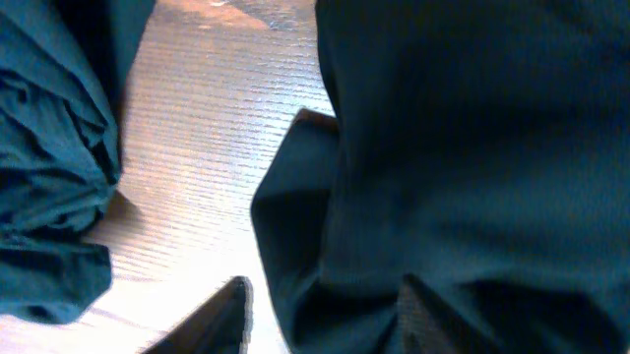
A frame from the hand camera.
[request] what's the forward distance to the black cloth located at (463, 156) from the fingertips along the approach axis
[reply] Looks like 0.060 meters.
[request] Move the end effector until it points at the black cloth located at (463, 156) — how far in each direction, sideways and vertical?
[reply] 0.065 meters right and 0.018 meters up should do it.
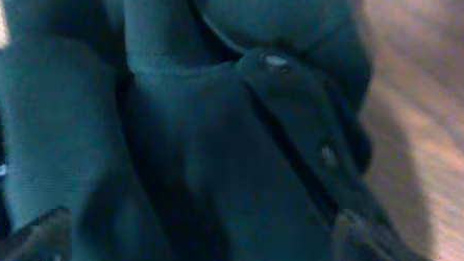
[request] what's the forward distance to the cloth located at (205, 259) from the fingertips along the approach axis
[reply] Looks like 0.008 meters.
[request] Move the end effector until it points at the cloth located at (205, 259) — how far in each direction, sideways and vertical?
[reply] 0.001 meters right and 0.018 meters down should do it.
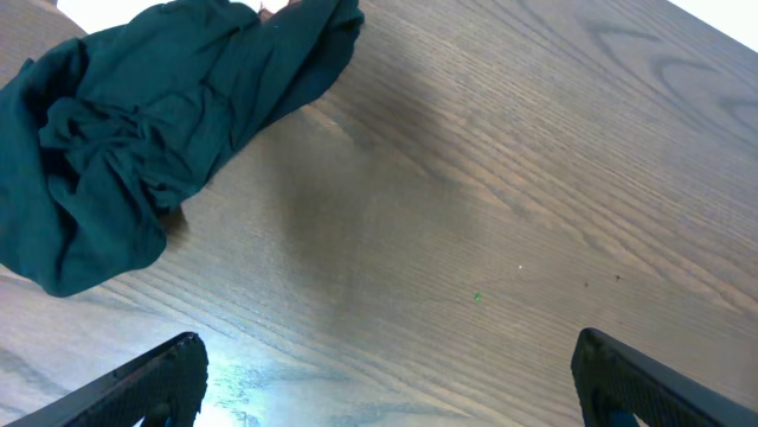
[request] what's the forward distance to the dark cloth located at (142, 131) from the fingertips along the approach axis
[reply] Looks like 0.175 meters.
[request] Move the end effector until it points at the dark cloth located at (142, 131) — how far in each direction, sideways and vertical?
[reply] 0.155 meters left and 0.011 meters up should do it.
